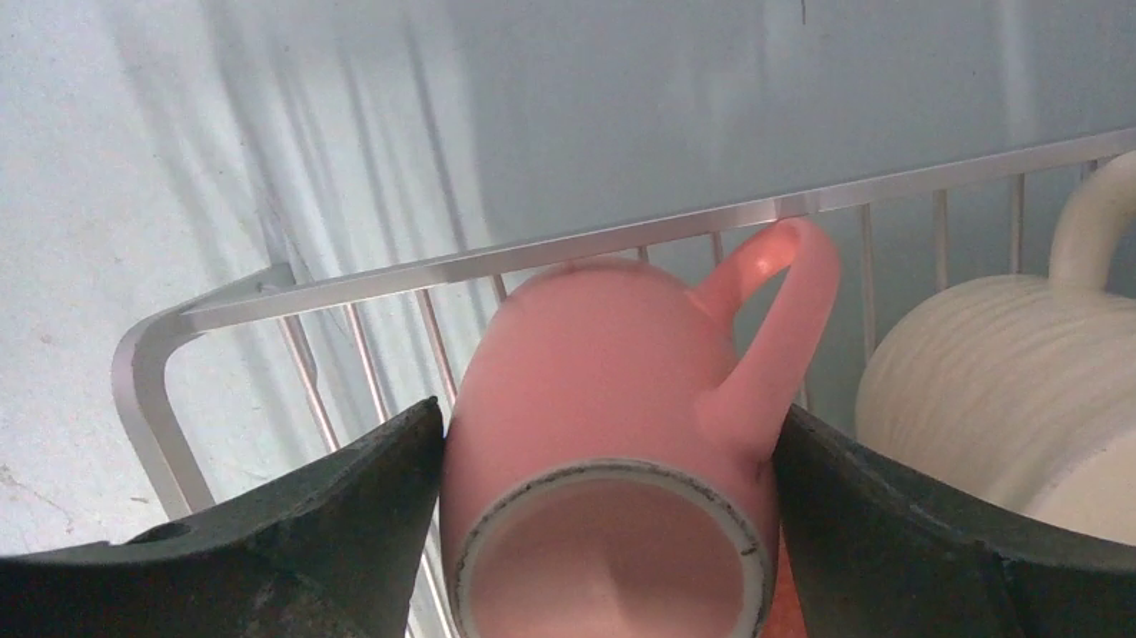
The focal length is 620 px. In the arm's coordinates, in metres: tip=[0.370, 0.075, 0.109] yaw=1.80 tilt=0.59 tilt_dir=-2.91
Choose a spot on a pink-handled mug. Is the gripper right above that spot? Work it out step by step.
Pink-handled mug: pixel (608, 518)
Going straight down, the gripper lands at: (605, 413)
Error right in the picture ≈ 0.001 m
Error up in the picture ≈ 0.003 m
Picture right, in the arm's axes = (cos(yaw), sin(yaw)) = (cos(1.80), sin(1.80)) = (-0.227, 0.974)
Picture up, in the arm's axes = (-sin(yaw), cos(yaw)) = (-0.974, -0.227)
Move = error right * picture right + error up * picture up = 0.001 * (-0.227, 0.974) + 0.003 * (-0.974, -0.227) = (-0.003, 0.000) m
Target = tip + move = (0.370, 0.075) + (-0.003, 0.000) = (0.367, 0.075) m
Length of the move = sqrt((-0.003)^2 + 0.000^2) = 0.003 m
Lined up (within 0.02 m)? 0.003 < 0.02, so yes
